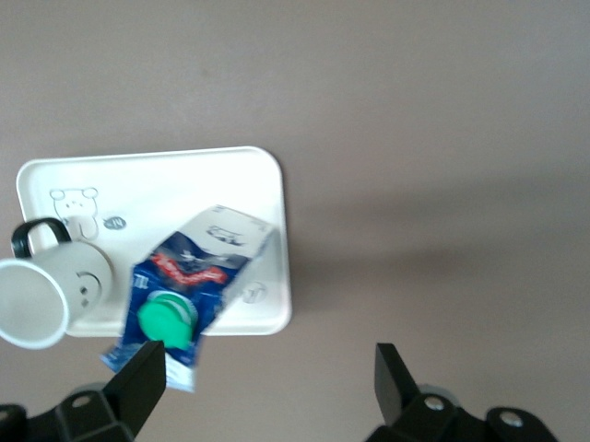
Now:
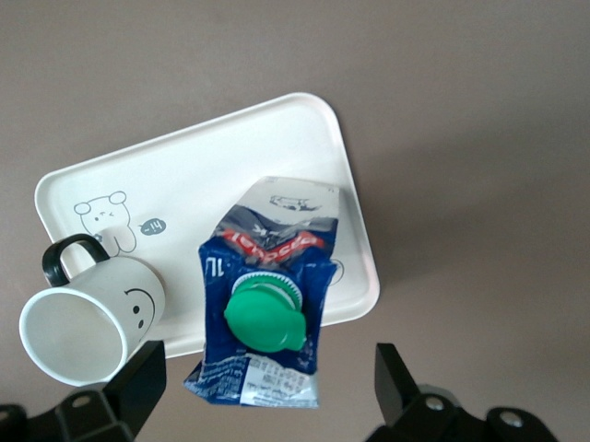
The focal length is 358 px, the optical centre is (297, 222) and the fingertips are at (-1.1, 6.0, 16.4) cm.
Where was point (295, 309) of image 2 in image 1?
[187, 323]
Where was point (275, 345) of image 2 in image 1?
[168, 343]
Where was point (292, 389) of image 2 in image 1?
[177, 376]
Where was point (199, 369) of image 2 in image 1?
[114, 351]
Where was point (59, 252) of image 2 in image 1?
[28, 230]
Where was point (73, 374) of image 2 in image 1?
[15, 333]
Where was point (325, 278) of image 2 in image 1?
[214, 305]
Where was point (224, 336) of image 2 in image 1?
[136, 330]
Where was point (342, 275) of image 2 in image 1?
[265, 297]
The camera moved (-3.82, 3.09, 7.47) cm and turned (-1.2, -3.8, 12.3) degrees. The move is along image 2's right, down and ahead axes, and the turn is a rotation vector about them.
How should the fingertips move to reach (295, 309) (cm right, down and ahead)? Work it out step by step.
Same point in image 1: (187, 323)
Lens distortion: small
Corrected for the turn = (187, 323) rotated by (1.2, 3.8, -12.3) degrees = (235, 332)
Shift in x = 235 - 295 = -60 px
Pixels from centre = 235 - 297 = -62 px
Depth = (focal length * move right - pixels from centre * move ahead) / shift = (358 * (-3.82) - (-62) * 7.47) / (-60) = (-1367.56 - (-463.14)) / (-60) = -904.42 / (-60) = 15.1 cm
Right of the camera = (x - centre x) * depth / focal length = (295 - 297) * 15.1 / 358 = -0.1 cm
Down from the camera = (y - centre y) * depth / focal length = (309 - 222) * 15.1 / 358 = 3.7 cm
Offset = (right, down, depth) - fingertips = (-0.1, 3.7, 15.1) - (-1.1, 6.0, 16.4) = (1.0, -2.3, -1.3) cm
Would closing now pinch that exact spot? no
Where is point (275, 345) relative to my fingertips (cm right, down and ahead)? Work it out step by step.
Same point in image 1: (168, 343)
Lens distortion: small
Corrected for the turn = (168, 343) rotated by (1.2, 3.8, -12.3) degrees = (222, 354)
Shift in x = 222 - 275 = -53 px
Pixels from centre = 222 - 297 = -75 px
Depth = (focal length * move right - pixels from centre * move ahead) / shift = (358 * (-3.82) - (-75) * 7.47) / (-53) = (-1367.56 - (-560.25)) / (-53) = -807.31 / (-53) = 15.2 cm
Right of the camera = (x - centre x) * depth / focal length = (275 - 297) * 15.2 / 358 = -0.9 cm
Down from the camera = (y - centre y) * depth / focal length = (345 - 222) * 15.2 / 358 = 5.2 cm
Offset = (right, down, depth) - fingertips = (-0.9, 5.2, 15.2) - (-1.1, 6.0, 16.4) = (0.2, -0.8, -1.2) cm
Would closing now pinch that exact spot? yes
